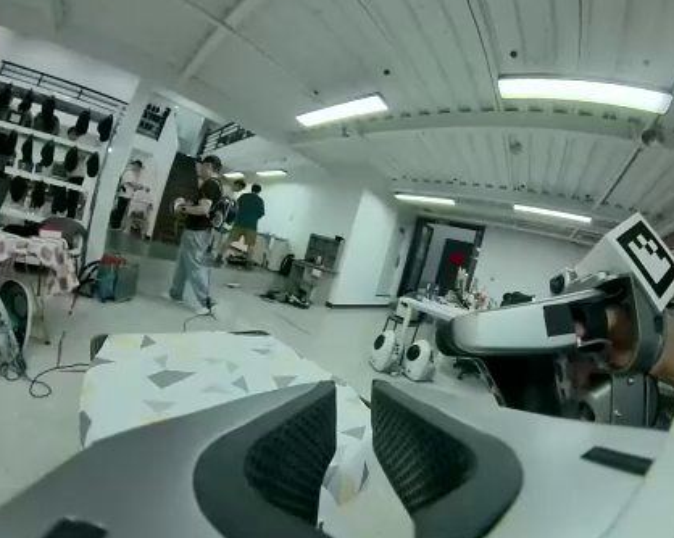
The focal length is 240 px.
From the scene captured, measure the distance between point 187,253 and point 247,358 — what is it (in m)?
2.219

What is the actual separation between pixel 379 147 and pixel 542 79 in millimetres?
2792

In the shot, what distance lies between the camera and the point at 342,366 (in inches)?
94.10

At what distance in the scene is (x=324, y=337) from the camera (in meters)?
3.061

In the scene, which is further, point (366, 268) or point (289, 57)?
point (366, 268)

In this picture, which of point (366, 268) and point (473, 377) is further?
point (366, 268)

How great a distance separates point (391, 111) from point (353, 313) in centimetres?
352.6

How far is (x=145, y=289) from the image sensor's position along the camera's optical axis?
8.693 feet

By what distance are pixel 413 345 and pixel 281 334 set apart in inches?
59.21

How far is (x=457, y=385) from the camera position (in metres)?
2.426

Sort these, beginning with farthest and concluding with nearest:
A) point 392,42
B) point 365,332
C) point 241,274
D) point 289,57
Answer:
1. point 241,274
2. point 365,332
3. point 289,57
4. point 392,42

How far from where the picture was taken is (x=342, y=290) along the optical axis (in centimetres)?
480.6

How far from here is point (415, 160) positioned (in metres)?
3.698

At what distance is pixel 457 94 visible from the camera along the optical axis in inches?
75.92

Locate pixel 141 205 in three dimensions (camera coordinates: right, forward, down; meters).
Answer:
(-4.395, 4.569, -1.389)

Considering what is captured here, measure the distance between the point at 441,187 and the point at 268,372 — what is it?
4.614m

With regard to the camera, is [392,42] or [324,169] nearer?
[392,42]

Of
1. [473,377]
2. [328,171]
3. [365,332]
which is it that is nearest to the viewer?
[473,377]

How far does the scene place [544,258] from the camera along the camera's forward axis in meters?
4.183

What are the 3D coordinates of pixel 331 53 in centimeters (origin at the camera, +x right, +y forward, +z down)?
(-8.2, 190.3, -210.1)

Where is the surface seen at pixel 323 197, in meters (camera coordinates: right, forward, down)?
(-0.304, 5.141, -1.556)

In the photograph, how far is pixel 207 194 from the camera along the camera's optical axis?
2.329m

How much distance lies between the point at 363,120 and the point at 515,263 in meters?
4.336
